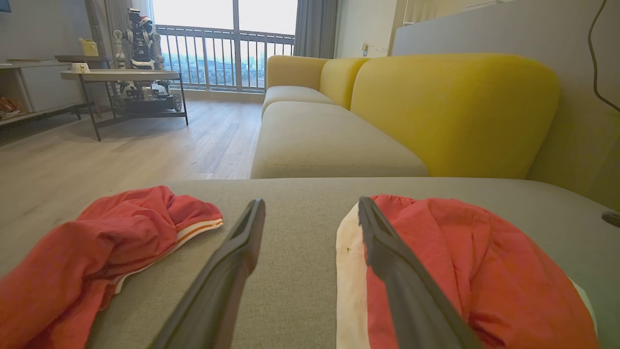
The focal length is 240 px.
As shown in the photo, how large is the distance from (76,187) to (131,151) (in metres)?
0.503

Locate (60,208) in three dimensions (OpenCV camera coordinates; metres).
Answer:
(-1.078, 0.103, 0.969)

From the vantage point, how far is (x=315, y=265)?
0.279m

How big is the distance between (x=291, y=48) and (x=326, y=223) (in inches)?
153.81

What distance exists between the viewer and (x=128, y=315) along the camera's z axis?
0.701 feet

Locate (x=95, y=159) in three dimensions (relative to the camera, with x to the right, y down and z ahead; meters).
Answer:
(-1.312, -0.155, 1.400)

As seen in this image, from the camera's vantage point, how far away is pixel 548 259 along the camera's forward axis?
25.7 centimetres

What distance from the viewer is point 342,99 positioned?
6.045 ft

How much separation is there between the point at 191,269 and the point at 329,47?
3.839m

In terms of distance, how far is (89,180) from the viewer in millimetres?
1186

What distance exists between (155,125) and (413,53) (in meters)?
2.186

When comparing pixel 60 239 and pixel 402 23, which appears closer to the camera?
pixel 60 239

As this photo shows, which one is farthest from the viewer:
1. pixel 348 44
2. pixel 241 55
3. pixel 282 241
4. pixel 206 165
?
pixel 241 55

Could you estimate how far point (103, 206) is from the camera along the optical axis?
0.318 m

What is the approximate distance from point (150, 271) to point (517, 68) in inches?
36.88

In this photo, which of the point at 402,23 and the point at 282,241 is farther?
the point at 402,23

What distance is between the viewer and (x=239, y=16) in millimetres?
3372

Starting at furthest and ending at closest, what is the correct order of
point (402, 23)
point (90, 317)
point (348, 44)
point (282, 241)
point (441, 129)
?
point (348, 44), point (402, 23), point (441, 129), point (282, 241), point (90, 317)

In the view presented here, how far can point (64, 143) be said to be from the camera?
158.4 centimetres

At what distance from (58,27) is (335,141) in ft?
10.592

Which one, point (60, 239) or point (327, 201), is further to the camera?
point (327, 201)

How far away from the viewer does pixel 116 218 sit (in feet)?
0.796

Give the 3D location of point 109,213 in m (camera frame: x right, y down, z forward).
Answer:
(-0.240, 0.034, 0.276)
